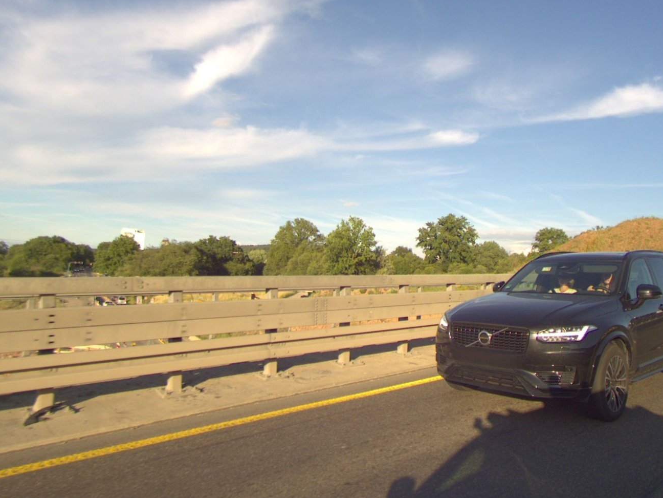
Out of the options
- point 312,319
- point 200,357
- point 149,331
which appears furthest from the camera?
point 200,357

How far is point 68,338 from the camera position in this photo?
492cm

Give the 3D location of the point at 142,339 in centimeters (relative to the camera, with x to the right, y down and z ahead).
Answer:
(-200, 93, 538)

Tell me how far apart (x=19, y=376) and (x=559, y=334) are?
51.0 metres

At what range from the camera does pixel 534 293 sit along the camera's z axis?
21.1ft

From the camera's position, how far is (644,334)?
552 cm

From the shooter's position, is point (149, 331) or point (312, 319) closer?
point (149, 331)

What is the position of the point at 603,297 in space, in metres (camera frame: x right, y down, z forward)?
(3.04, 0.52, 5.62)

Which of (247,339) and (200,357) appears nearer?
(247,339)

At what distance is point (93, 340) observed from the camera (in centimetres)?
508

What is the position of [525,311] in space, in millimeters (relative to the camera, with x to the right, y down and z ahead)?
(2077, 644, 5393)

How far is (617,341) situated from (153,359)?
4804 centimetres

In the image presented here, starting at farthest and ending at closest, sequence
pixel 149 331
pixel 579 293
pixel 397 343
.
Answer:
pixel 397 343, pixel 579 293, pixel 149 331

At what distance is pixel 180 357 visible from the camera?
162 feet

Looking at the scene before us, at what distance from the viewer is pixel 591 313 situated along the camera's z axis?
507 cm

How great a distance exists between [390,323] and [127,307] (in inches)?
160

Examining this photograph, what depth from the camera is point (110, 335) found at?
5175 mm

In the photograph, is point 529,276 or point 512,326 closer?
point 512,326

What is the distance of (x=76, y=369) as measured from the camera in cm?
4607

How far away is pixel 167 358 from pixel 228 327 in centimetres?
4598

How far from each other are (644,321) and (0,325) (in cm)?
7866

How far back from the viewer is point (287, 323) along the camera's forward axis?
6.61 metres

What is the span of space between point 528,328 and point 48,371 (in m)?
50.1
